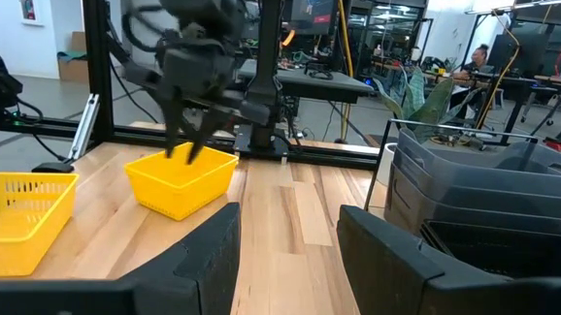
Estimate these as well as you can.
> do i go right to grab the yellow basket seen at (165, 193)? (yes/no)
No.
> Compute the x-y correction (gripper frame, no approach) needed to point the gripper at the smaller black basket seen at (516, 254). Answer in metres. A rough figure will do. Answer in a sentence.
The alignment correction needed for the smaller black basket seen at (516, 254) in the gripper's frame is 0.25 metres to the right and 0.15 metres down.
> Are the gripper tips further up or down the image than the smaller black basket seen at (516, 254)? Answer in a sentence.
In the image, the gripper tips appear further up.
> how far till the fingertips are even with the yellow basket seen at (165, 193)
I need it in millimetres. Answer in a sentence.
Looking down the gripper's axis, the fingertips are behind the yellow basket seen at (165, 193) by 300 millimetres.
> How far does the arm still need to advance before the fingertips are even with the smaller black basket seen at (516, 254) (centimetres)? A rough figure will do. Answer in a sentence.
The forward offset of the smaller black basket seen at (516, 254) from the gripper's fingertips along the approach axis is 17 centimetres.
